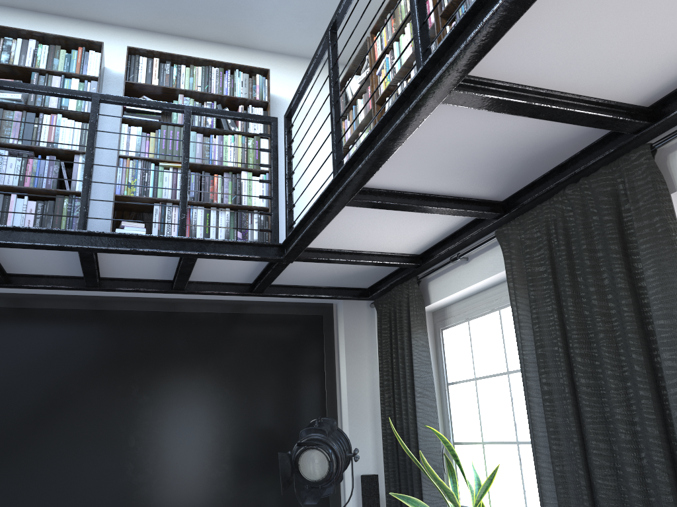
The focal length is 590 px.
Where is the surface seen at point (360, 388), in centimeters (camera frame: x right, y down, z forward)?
(16, 114, 420)

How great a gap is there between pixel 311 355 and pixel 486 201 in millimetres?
2031

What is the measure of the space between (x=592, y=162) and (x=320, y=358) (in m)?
2.60

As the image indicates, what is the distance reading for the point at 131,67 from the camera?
4.17 metres

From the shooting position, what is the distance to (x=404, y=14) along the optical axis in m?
3.67

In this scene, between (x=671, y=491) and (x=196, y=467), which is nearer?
(x=671, y=491)

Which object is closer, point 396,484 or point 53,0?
point 396,484

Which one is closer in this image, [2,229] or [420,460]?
[2,229]

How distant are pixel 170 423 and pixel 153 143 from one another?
187cm

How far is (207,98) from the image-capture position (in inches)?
169

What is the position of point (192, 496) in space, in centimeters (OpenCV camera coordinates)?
(-93, 170, 373)

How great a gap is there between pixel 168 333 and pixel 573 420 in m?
2.72

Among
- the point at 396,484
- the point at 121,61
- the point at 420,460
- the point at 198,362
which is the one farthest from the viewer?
the point at 121,61

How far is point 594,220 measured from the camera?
2.24m

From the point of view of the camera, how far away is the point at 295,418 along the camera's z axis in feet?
13.4

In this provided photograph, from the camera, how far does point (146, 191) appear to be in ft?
12.7

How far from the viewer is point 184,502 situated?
146 inches

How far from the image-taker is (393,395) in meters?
3.75

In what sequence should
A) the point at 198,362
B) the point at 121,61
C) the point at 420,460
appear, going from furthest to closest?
the point at 121,61, the point at 198,362, the point at 420,460

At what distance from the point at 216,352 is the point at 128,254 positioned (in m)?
1.22

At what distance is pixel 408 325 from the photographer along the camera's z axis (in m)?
3.65

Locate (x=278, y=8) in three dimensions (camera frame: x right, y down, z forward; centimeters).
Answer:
(-46, -167, 441)

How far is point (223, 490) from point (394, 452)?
115cm
